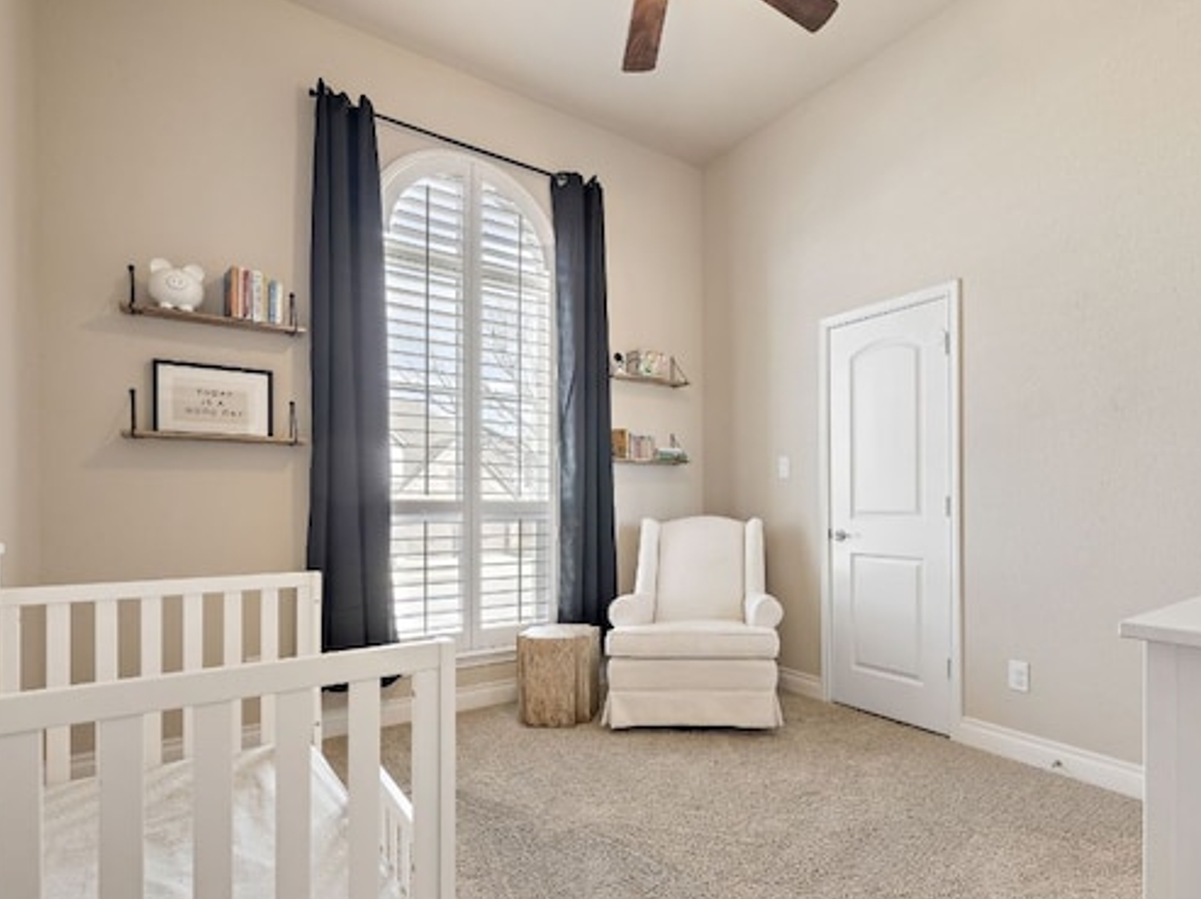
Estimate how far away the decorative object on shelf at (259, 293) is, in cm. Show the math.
Endpoints: (223, 296), (294, 296)
Physical size ≈ 27.9 cm
Size in the image = 294 - 223 = 71 px
Focal length ≈ 720 px
Distance = focal length · physical size / size in the image = 720 · 27.9 / 71 = 282.9 cm
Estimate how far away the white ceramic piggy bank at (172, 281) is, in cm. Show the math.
Endpoints: (147, 285), (204, 285)
Physical size ≈ 21.0 cm
Size in the image = 204 - 147 = 57 px
Distance = focal length · physical size / size in the image = 720 · 21.0 / 57 = 265.3 cm
